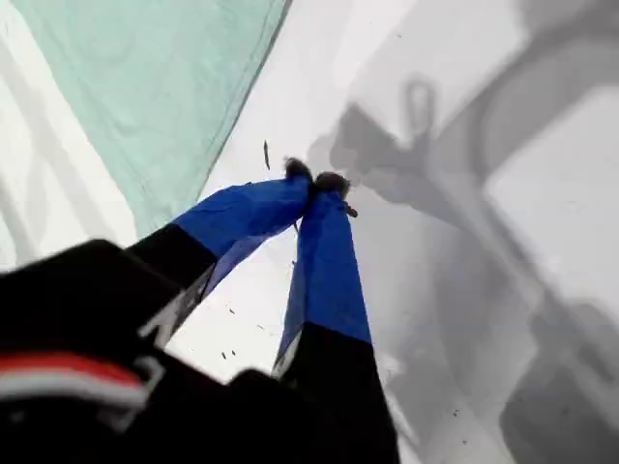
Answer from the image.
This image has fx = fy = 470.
range to point (143, 100) (m) ... 0.274
range to the shirt at (146, 87) (m) ... 0.269
range to point (109, 15) (m) ... 0.276
